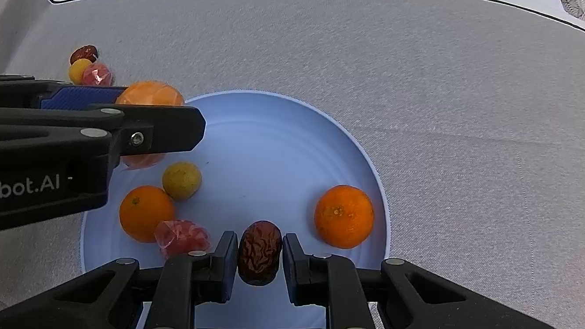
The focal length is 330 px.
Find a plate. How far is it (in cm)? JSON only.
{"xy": [277, 133], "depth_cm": 23.7}
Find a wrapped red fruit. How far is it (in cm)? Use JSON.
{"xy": [182, 236], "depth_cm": 18.6}
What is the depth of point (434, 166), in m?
0.217
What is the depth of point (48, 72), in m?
0.329
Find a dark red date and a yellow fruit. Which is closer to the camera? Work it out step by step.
Dark red date: at (259, 251), depth ≈ 12.8 cm
Yellow fruit: at (181, 181), depth ≈ 21.7 cm
Comparison: 12.8 < 21.7
Closer: dark red date
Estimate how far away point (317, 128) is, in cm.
22.4
